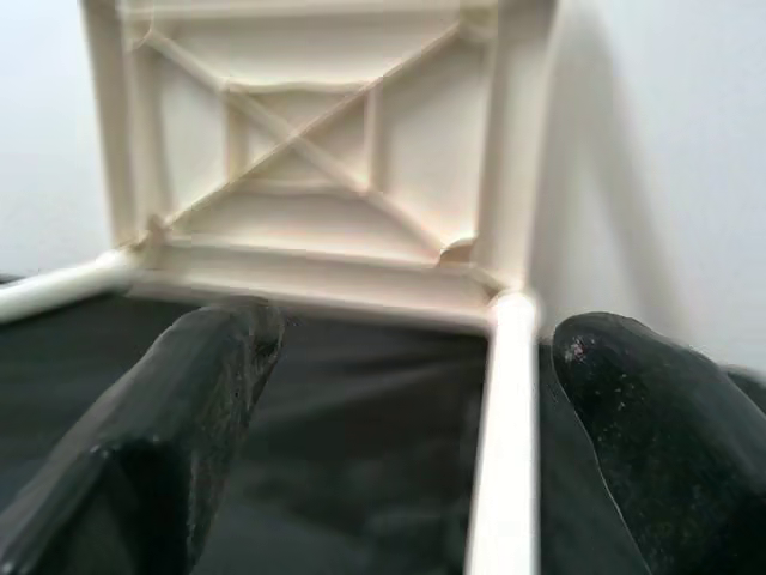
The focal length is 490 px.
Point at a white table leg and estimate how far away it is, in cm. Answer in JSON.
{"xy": [503, 445], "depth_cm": 22.7}
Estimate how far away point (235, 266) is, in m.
0.51
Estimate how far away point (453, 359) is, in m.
0.39
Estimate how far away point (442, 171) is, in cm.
44.8
